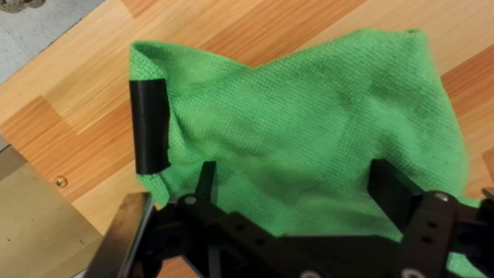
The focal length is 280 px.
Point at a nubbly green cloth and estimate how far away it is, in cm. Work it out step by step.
Pixel: (293, 116)
Edges: (169, 146), (460, 130)
Size in the image = √((460 − 169)² + (146 − 130)²) = 291 px
Physical size ≈ 15.2 cm
Distance = focal length × physical size ÷ size in the image = 280 × 15.2 ÷ 291 = 14.6 cm
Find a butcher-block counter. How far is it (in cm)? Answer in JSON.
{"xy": [89, 81], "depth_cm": 16.4}
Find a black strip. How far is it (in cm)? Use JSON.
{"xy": [150, 127], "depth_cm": 14.8}
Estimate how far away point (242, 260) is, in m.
0.081
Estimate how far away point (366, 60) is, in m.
0.135
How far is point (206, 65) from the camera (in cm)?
14.6
